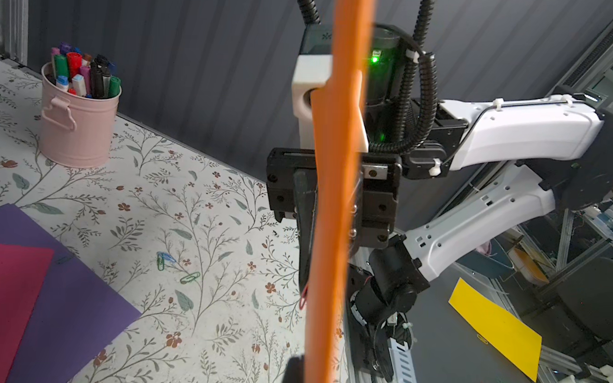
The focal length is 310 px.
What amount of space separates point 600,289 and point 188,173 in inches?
107.40

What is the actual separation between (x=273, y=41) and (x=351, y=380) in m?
0.566

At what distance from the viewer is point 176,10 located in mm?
580

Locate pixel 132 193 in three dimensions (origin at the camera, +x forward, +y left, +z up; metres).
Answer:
(0.490, 0.277, -0.003)

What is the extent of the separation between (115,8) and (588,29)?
887 millimetres

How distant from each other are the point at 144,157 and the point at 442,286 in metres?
0.707

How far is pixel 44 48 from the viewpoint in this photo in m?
0.617

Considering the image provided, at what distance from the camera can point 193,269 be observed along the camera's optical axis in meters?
0.450

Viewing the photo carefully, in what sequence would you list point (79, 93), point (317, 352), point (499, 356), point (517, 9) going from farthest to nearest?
1. point (499, 356)
2. point (517, 9)
3. point (79, 93)
4. point (317, 352)

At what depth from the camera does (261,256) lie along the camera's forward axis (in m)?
0.535

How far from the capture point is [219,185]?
24.24 inches

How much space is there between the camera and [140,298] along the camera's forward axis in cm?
38.2

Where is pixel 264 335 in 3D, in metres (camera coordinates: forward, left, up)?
(0.430, 0.059, -0.187)

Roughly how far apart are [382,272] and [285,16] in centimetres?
46.3

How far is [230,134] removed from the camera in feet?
2.326

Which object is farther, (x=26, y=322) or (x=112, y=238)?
(x=112, y=238)

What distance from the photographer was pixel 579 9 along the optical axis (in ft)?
1.901

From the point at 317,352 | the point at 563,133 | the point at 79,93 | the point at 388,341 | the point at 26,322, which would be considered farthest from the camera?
the point at 388,341

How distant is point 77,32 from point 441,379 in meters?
0.900

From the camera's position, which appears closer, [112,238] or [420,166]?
[420,166]

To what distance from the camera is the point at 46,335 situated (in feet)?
1.012

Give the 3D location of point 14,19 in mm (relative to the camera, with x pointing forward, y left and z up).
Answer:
(579, 548, 302)
